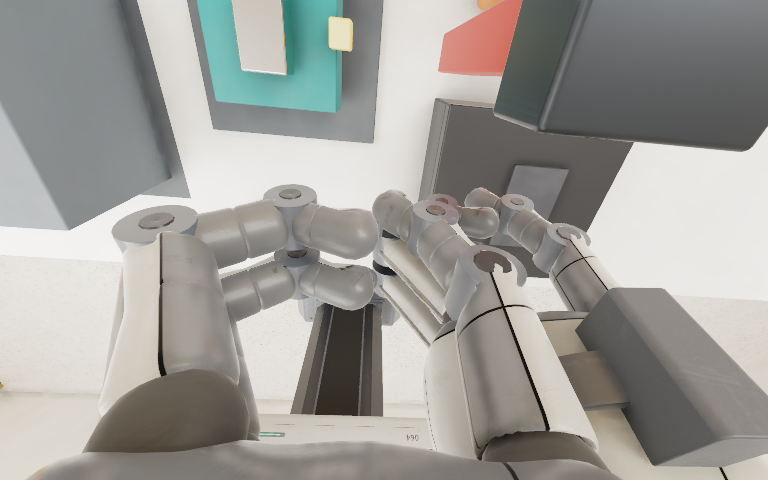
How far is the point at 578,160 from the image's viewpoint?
0.988 feet

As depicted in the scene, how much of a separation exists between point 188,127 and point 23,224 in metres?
0.179

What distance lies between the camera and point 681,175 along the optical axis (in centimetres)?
39.8

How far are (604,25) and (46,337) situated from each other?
262.7cm

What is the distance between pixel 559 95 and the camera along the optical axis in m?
0.067

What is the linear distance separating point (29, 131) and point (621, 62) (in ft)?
1.214

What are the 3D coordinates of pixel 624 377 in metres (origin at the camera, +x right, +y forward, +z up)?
(0.053, 0.063, -0.031)

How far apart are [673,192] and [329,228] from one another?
55.2cm

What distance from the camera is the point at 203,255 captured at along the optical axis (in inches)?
2.58

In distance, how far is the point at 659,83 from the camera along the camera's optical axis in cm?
6.7

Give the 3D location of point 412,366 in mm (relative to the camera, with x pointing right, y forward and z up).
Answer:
(187, 1846, -828)

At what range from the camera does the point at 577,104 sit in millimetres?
68

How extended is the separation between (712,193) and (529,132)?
0.360 meters

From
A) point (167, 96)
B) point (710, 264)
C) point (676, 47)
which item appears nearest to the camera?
point (676, 47)

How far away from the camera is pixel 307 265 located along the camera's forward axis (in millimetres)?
97

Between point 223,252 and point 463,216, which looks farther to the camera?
point 463,216

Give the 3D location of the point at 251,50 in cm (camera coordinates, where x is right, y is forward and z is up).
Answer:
(-11.1, 23.7, 15.9)

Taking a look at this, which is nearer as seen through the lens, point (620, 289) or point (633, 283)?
point (620, 289)

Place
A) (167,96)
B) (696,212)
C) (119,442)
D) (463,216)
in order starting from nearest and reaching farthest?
(119,442), (463,216), (167,96), (696,212)

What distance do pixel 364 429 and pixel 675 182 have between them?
2.153ft

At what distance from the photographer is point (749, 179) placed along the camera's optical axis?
1.323 ft

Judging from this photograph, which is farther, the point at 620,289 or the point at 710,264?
the point at 710,264

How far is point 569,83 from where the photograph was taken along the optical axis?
0.217ft
